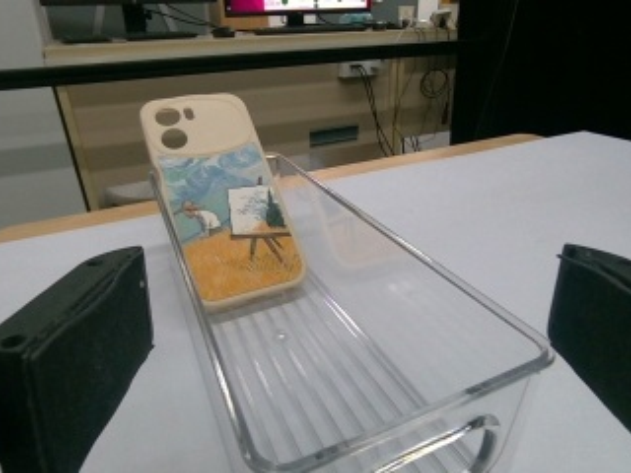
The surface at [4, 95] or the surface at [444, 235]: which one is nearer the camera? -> surface at [444, 235]
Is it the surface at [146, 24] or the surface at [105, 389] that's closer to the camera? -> surface at [105, 389]
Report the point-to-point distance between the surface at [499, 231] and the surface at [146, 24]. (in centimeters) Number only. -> 183.2
